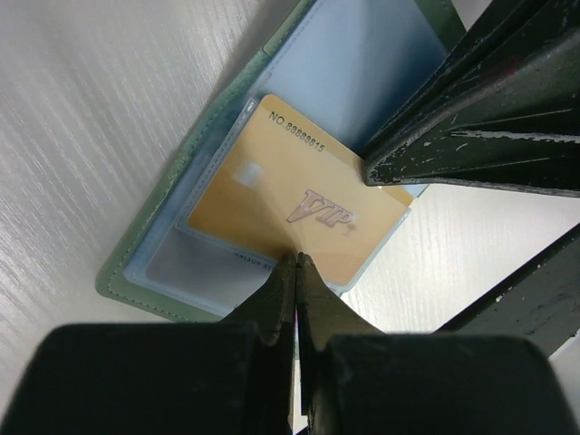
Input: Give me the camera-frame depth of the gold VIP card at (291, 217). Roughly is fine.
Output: 141 mm
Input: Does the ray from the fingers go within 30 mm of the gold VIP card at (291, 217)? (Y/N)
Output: Y
